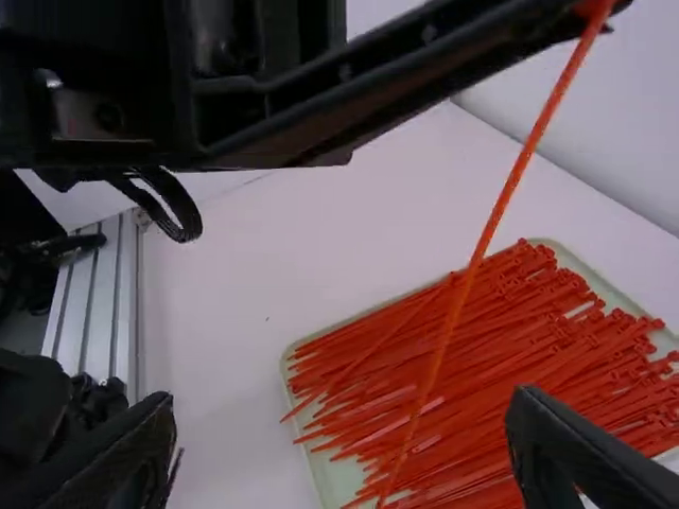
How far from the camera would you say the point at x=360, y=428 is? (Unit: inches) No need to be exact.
16 in
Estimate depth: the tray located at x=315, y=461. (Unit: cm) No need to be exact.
40 cm
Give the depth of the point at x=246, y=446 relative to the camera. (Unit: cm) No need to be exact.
42 cm
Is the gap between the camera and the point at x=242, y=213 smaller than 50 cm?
no
